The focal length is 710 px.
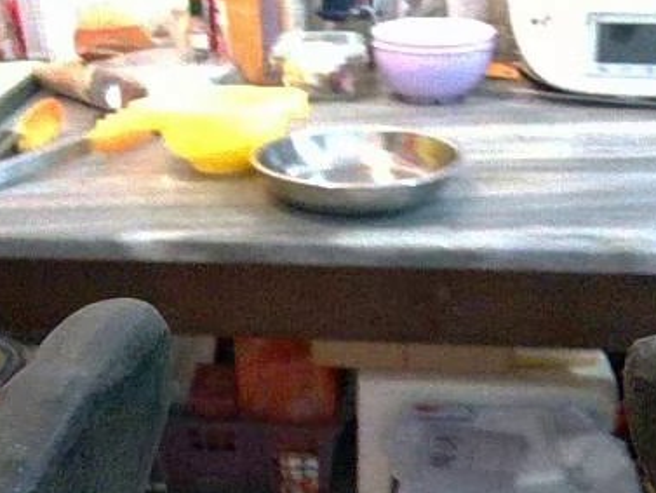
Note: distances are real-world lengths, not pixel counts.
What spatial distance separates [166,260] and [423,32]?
483 millimetres

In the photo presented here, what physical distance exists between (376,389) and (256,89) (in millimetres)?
523

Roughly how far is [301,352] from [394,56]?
480mm

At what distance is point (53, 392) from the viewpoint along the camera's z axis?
7.1 centimetres

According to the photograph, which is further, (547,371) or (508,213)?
(547,371)

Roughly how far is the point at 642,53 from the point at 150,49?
54.5cm

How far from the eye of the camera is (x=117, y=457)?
7.8cm

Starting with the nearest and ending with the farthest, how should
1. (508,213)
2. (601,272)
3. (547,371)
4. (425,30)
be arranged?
1. (601,272)
2. (508,213)
3. (425,30)
4. (547,371)

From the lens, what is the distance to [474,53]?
774 mm

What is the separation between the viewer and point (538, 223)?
0.482m

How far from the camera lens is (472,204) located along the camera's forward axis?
0.516 metres

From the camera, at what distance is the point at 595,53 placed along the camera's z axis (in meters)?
0.781

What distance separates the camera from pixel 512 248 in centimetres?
44.9

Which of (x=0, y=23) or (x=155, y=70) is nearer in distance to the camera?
(x=155, y=70)

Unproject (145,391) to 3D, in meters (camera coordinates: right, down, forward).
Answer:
(-0.023, 0.018, 0.088)

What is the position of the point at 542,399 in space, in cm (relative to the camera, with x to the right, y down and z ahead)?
(30.0, 21.4, 95.9)

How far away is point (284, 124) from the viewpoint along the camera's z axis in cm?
59.1

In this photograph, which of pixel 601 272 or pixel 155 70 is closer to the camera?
pixel 601 272

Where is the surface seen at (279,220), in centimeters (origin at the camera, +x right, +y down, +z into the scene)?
(-3.4, -1.8, 49.6)

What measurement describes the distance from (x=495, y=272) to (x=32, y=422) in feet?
1.340

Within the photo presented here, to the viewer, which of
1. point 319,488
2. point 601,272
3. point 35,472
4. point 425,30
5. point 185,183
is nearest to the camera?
point 35,472

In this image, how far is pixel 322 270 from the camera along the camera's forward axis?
0.465 m
